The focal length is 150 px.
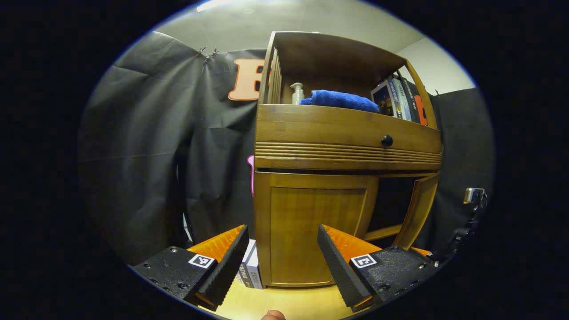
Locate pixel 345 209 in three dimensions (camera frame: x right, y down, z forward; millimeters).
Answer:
(135, 117, 283)

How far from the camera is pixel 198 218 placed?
0.541 m

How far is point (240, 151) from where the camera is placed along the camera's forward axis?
0.649 meters

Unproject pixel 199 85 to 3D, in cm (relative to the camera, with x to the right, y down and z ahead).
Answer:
(-43.0, -44.7, 52.0)

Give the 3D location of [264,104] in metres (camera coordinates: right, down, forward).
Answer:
(-0.047, -0.151, 0.293)

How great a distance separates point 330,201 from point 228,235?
0.228 m

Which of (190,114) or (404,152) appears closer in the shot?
(404,152)

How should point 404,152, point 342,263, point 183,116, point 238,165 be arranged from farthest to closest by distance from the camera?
point 238,165, point 183,116, point 404,152, point 342,263

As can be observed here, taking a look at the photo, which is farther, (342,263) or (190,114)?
(190,114)

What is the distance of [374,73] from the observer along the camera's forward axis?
438 millimetres

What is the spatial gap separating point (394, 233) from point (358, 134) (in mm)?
381

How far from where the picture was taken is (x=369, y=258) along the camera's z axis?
2.43 inches

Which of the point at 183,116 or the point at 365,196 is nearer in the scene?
the point at 365,196

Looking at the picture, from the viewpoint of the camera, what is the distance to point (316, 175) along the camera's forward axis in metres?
0.277

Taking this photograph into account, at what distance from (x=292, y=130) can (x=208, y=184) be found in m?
0.514

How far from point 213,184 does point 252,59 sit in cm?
79.5

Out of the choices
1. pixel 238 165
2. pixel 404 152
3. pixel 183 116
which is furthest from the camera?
pixel 238 165

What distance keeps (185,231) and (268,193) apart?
57.5 cm

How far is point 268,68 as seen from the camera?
0.293 m

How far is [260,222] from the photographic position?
29.3 centimetres

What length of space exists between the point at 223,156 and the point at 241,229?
1.805 feet

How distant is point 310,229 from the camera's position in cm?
29.2

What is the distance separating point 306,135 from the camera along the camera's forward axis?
271mm
